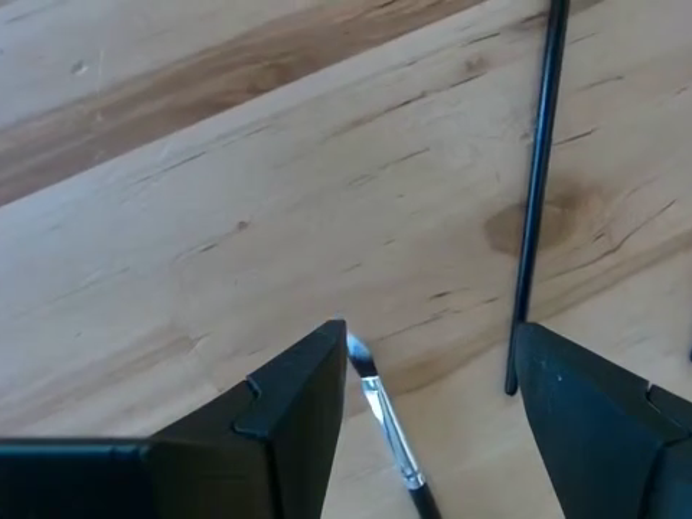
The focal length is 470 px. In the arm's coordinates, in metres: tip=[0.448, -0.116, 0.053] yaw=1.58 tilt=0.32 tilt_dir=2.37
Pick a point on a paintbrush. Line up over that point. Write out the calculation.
Paintbrush: at (359, 353)
Where the gripper would land: (395, 313)
Error right in the picture ≈ -0.011 m
Error up in the picture ≈ -0.012 m
Picture right, in the arm's axes = (cos(yaw), sin(yaw)) = (cos(1.58), sin(1.58)) = (-0.009, 1.000)
Picture up, in the arm's axes = (-sin(yaw), cos(yaw)) = (-1.000, -0.009)
Move = error right · picture right + error up · picture up = -0.011 · (-0.009, 1.000) + (-0.012) · (-1.000, -0.009) = (0.012, -0.011) m
Target = tip + move = (0.448, -0.116) + (0.012, -0.011) = (0.460, -0.127) m
Length of the move = √(0.012² + (-0.011)²) = 0.016 m
Lined up before the move (within 0.02 m)? 0.016 < 0.02, so yes
